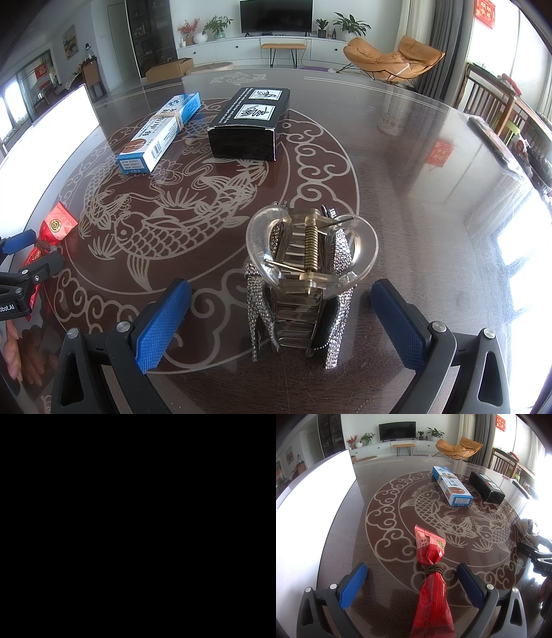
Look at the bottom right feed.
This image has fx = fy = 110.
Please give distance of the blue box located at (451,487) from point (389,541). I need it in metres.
0.144 metres
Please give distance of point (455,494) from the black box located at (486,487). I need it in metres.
0.103 metres
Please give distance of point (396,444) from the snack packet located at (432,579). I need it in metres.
2.800 metres
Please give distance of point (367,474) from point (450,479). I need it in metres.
0.241 metres
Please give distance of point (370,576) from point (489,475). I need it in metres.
0.543 metres
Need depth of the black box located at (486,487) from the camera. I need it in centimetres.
17.7 centimetres
